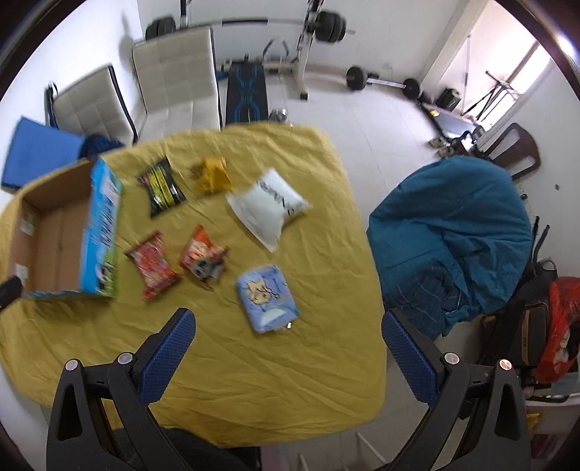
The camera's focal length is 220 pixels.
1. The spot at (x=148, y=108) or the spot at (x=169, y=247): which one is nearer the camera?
spot at (x=169, y=247)
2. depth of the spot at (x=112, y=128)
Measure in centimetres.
71.3
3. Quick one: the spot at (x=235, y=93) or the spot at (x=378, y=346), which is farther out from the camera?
spot at (x=235, y=93)
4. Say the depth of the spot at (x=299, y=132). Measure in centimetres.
48.5
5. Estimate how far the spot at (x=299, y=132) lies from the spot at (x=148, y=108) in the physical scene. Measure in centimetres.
93.2
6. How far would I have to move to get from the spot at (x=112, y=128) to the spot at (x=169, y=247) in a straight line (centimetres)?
91.4
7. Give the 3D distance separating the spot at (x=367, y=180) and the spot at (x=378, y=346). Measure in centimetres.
124.8
